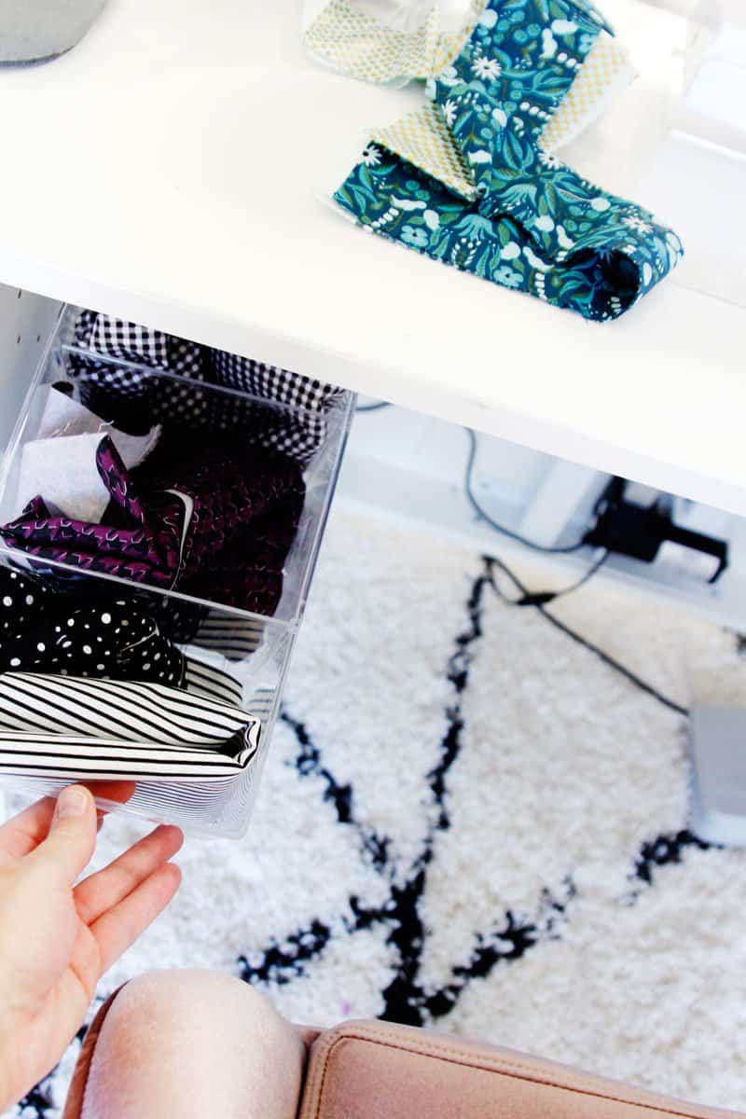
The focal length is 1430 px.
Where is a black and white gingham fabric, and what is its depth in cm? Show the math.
Pixel: (186, 401)
Opposite edges: (68, 352), (325, 423)
Apparent size = sqrt((325 - 68)^2 + (423 - 352)^2) = 267 px
Actual size ≈ 21.5 cm
Depth = focal length * actual size / apparent size = 1430 * 21.5 / 267 = 115.1 cm
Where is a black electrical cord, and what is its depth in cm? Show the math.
Pixel: (547, 595)
Opposite edges: (386, 403), (685, 716)
Apparent size = sqrt((685 - 386)^2 + (716 - 403)^2) = 433 px
Actual size ≈ 49.5 cm
Depth = focal length * actual size / apparent size = 1430 * 49.5 / 433 = 163.5 cm
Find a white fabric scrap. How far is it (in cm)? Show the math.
Pixel: (74, 459)
Opposite edges: (18, 509), (158, 425)
Apparent size = sqrt((158 - 18)^2 + (509 - 425)^2) = 163 px
Actual size ≈ 12.1 cm
Depth = focal length * actual size / apparent size = 1430 * 12.1 / 163 = 106.2 cm
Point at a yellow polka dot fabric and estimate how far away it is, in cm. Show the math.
Pixel: (588, 91)
Opposite edges: (547, 150), (621, 46)
Apparent size = sqrt((621 - 547)^2 + (150 - 46)^2) = 128 px
Actual size ≈ 9.2 cm
Depth = focal length * actual size / apparent size = 1430 * 9.2 / 128 = 102.8 cm
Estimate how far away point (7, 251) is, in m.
0.909
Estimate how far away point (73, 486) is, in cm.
105.5
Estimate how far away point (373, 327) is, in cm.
93.4
